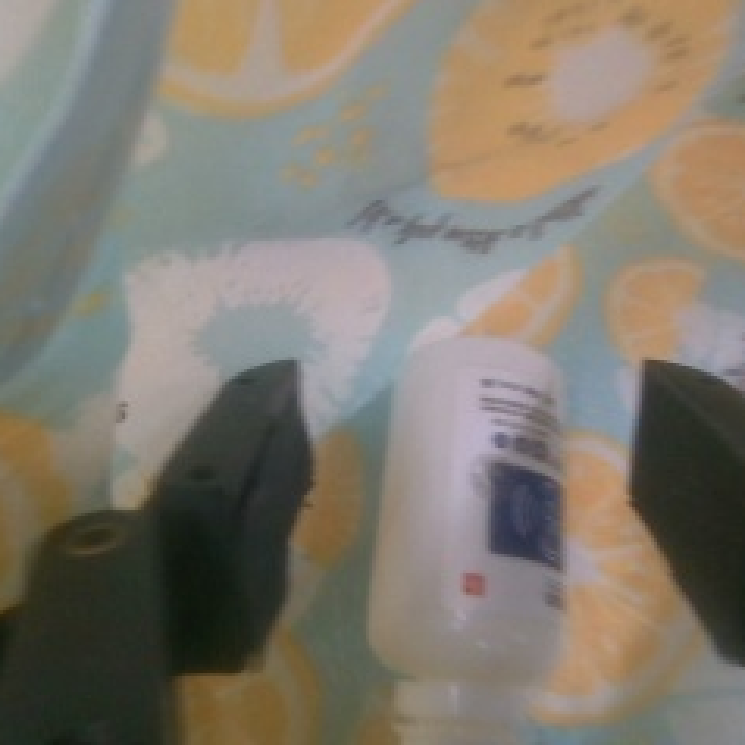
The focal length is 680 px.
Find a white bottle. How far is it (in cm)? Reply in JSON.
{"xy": [474, 524], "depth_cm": 10.0}
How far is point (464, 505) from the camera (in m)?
0.102
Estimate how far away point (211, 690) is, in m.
0.103
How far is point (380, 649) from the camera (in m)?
0.103
